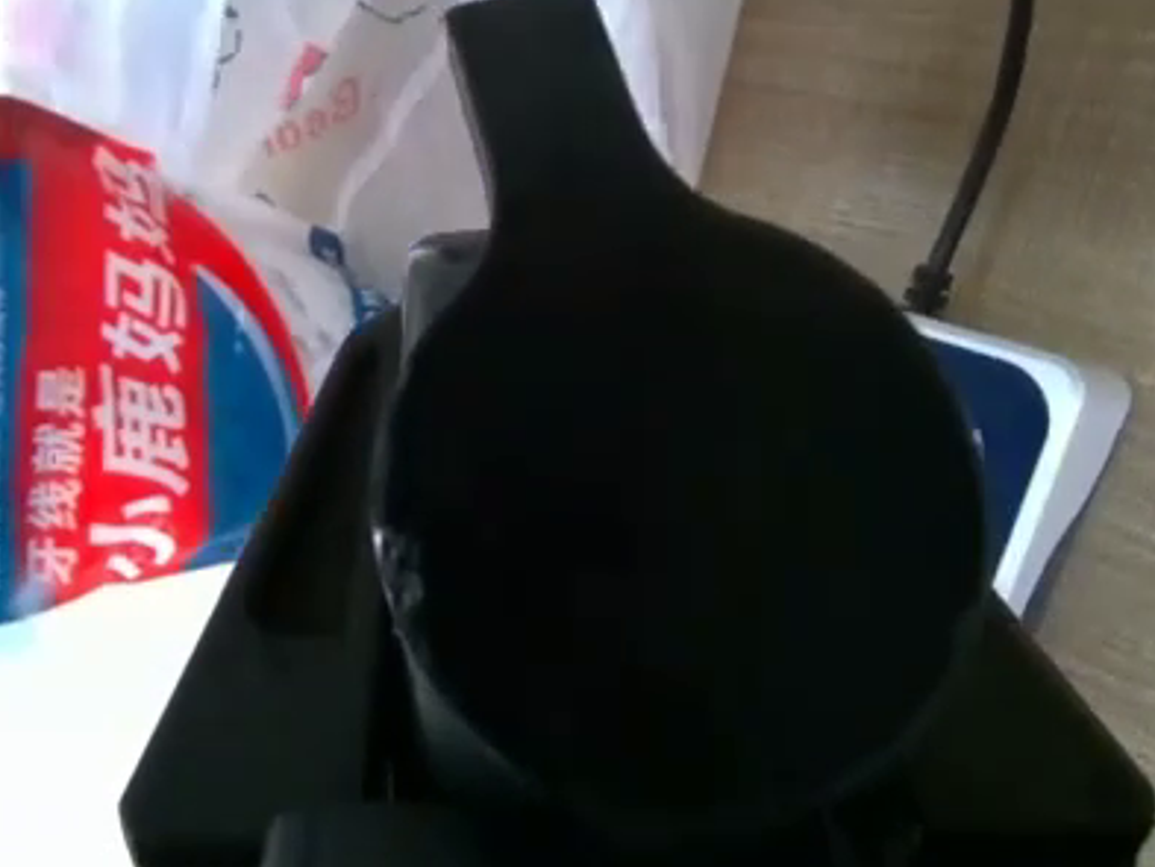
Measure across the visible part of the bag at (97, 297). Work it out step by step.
Actual span ≈ 13.6 cm
Endpoints: (90, 592), (102, 137)
Span in the image = sqrt((102 - 90)^2 + (592 - 137)^2) = 455 px
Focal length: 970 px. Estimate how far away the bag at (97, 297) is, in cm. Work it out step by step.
Depth = focal length * actual span / span in the image = 970 * 13.6 / 455 = 29.0 cm
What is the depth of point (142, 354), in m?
0.293
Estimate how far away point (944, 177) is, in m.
0.244
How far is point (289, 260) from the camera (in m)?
0.337
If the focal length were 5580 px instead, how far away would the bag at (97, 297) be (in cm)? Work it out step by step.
Depth = focal length * actual span / span in the image = 5580 * 13.6 / 455 = 166.8 cm
